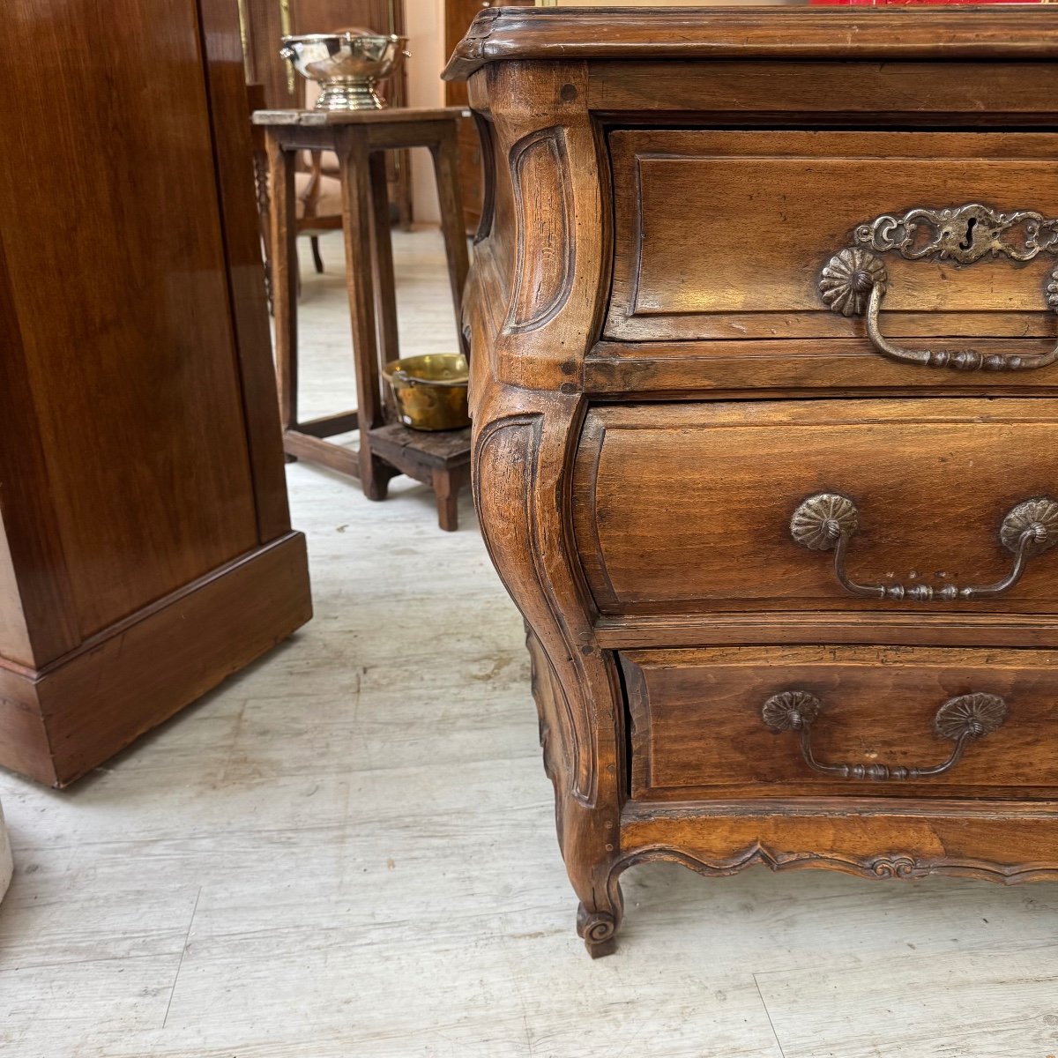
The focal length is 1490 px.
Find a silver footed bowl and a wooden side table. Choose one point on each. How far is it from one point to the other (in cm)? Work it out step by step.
Silver footed bowl: pixel (346, 65), depth ≈ 283.5 cm
Wooden side table: pixel (367, 287), depth ≈ 286.8 cm
Difference in the image plane ≈ 41.9 cm
Depth difference = 286.8 − 283.5 = 3.3 cm
Total distance = √(difference in the image plane² + depth difference²) = √(41.9² + 3.3²) = 42.0 cm
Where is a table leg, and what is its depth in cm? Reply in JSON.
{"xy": [361, 300], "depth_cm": 286.2}
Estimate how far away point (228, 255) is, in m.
2.190
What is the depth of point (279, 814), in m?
2.049
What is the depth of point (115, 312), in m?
2.026
